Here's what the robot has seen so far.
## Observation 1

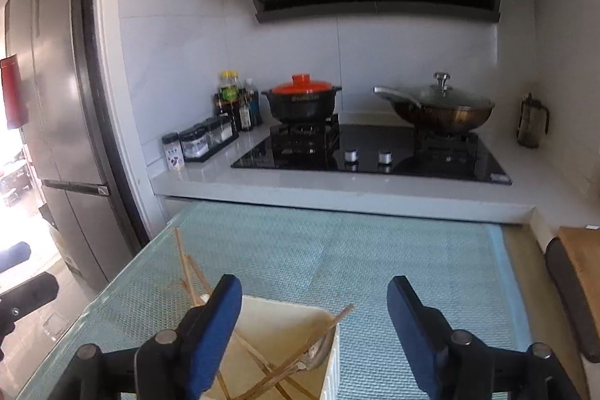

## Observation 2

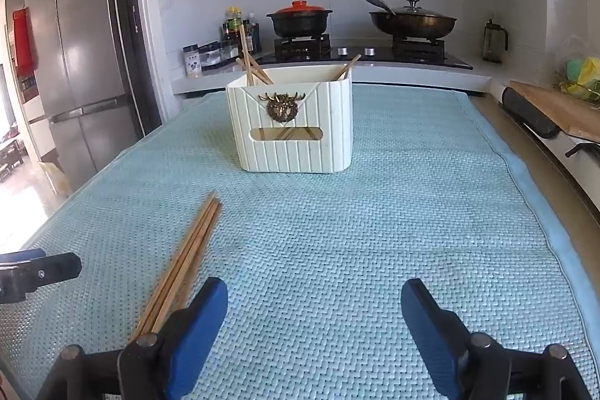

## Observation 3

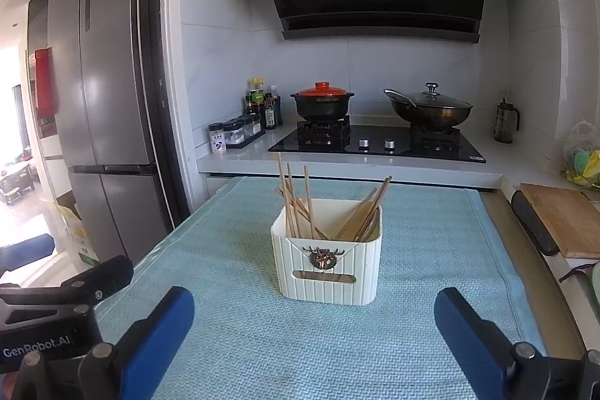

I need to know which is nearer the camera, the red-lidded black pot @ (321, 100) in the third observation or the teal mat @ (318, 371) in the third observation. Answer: the teal mat
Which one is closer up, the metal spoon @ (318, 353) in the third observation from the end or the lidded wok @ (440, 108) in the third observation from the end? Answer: the metal spoon
